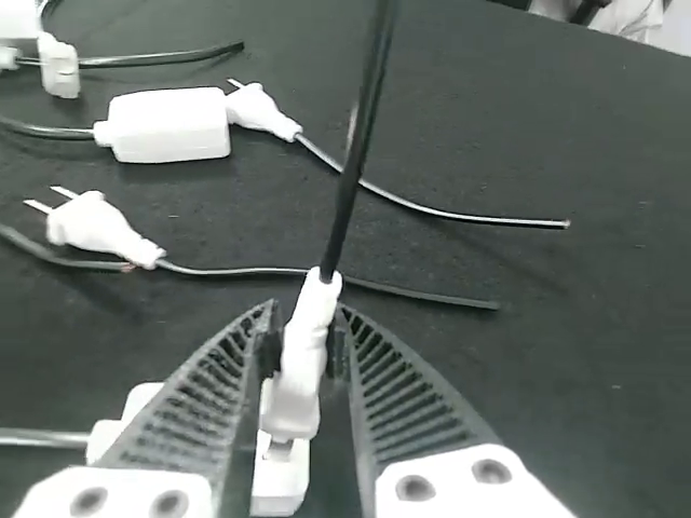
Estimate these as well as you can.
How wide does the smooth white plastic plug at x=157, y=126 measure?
3.1cm
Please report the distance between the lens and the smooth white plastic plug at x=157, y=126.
20.0cm
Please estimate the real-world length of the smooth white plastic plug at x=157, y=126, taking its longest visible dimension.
5.4cm
